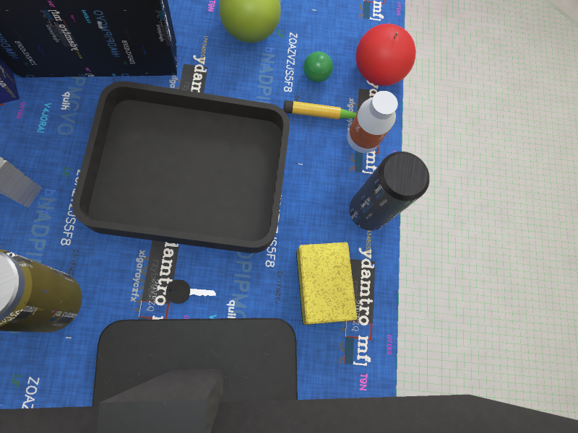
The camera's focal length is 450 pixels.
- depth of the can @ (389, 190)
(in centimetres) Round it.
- 44cm.
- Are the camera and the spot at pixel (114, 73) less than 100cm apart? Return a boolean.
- True
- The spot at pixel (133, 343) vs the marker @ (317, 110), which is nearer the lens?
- The spot at pixel (133, 343).
